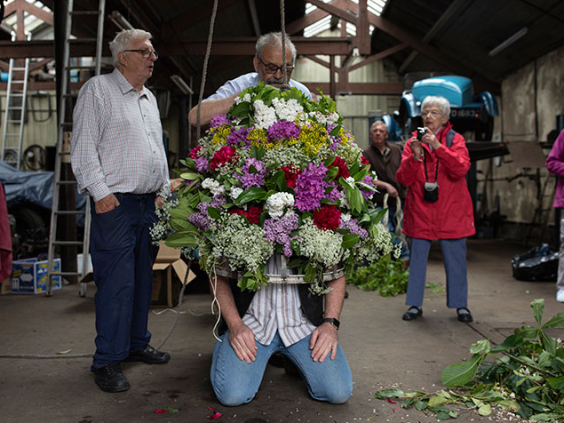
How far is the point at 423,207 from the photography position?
14.1 feet

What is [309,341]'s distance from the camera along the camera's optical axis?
103 inches

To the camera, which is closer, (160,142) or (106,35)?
(160,142)

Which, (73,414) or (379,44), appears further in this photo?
(379,44)

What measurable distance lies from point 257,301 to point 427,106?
2405 millimetres

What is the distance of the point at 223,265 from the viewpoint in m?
2.53

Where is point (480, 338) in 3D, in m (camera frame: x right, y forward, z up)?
(1.38, 3.77, -0.88)

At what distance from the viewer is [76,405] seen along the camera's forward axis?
253 cm

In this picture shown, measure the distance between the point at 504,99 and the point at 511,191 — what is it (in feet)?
7.88

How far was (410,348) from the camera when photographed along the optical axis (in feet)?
11.6

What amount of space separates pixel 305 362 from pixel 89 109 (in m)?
1.72

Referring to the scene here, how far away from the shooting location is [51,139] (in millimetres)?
17228

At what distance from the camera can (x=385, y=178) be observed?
262 inches

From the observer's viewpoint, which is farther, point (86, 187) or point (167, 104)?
point (167, 104)

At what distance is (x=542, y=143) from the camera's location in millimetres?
8066

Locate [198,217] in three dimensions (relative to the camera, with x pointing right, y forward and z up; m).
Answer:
(-0.38, 2.49, -0.03)

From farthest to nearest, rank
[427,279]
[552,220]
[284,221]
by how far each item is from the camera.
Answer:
[552,220], [427,279], [284,221]

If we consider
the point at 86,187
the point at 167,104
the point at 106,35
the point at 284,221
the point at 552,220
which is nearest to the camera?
the point at 284,221

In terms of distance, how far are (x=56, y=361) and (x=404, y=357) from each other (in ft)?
6.87

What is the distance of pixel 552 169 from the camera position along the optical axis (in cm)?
513

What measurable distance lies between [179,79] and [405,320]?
26.9ft

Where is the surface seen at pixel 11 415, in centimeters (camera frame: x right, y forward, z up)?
(-121, 241, -91)

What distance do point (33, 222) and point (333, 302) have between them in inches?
269
